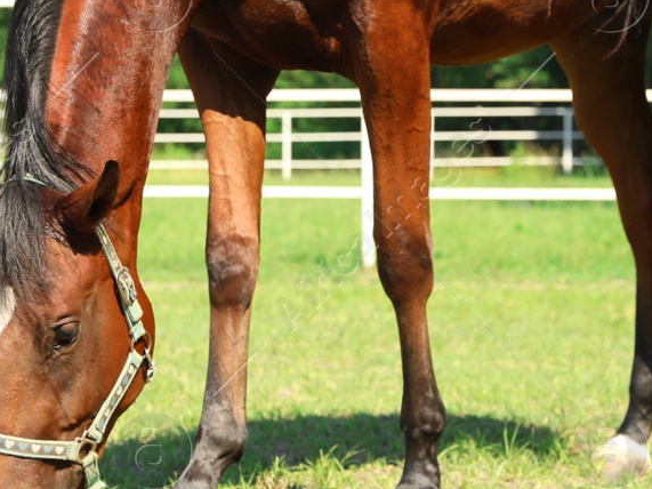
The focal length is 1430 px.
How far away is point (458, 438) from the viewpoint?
5008 mm

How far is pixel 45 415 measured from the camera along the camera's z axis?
3.05m

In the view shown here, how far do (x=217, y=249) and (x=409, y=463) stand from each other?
0.79 meters

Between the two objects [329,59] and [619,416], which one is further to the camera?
[619,416]

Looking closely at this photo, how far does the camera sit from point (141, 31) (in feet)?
10.8

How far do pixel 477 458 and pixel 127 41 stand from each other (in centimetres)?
203

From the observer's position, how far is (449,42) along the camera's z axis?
4.16m

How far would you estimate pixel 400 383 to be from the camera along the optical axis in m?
6.45

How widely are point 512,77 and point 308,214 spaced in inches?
429

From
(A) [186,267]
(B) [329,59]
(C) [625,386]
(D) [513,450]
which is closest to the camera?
(B) [329,59]

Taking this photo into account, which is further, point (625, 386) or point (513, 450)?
point (625, 386)

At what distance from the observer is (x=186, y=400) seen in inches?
231

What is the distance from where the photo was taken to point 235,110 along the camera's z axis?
3967mm

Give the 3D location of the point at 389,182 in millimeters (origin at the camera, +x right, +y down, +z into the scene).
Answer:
(169, -164, 3768)

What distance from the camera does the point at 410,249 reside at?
3.87 meters

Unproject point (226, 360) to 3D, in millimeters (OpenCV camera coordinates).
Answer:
(-271, 317, 3949)

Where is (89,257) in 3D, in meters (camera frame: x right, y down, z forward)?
(-0.51, 0.03, 3.10)

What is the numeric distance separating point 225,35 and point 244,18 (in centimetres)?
14

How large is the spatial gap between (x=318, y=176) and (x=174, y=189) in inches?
490

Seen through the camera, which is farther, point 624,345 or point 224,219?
point 624,345

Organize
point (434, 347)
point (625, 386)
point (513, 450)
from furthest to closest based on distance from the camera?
point (434, 347), point (625, 386), point (513, 450)

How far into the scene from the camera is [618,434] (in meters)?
4.61

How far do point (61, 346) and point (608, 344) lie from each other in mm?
4808
